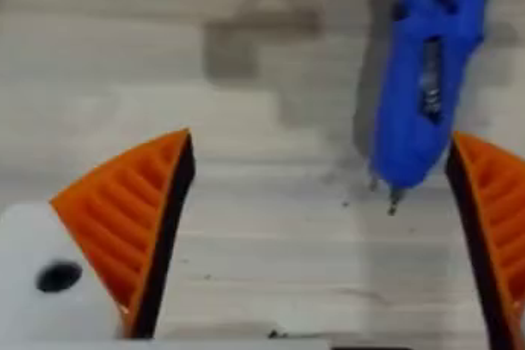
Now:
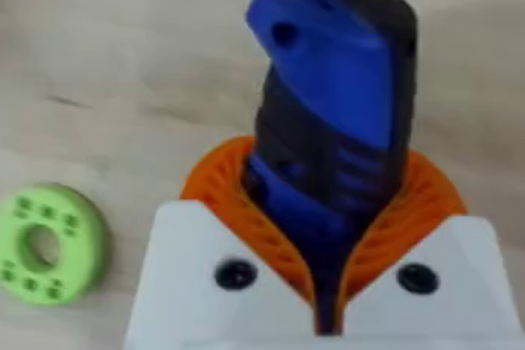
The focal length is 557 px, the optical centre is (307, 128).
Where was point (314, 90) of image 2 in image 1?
moved
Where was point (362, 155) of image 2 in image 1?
moved
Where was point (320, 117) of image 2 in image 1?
moved
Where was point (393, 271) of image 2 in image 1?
on the gripper
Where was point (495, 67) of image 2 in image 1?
out of view
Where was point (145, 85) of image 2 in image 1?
out of view
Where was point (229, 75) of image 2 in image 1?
out of view
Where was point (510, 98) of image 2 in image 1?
out of view
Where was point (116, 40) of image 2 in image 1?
out of view
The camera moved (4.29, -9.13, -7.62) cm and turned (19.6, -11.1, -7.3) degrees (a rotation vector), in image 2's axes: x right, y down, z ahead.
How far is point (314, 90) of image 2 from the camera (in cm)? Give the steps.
Same point in image 1: it moved, so can't triangulate
Depth ≈ 15.5 cm
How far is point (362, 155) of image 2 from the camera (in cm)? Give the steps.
Same point in image 1: it moved, so can't triangulate
Depth ≈ 15.8 cm
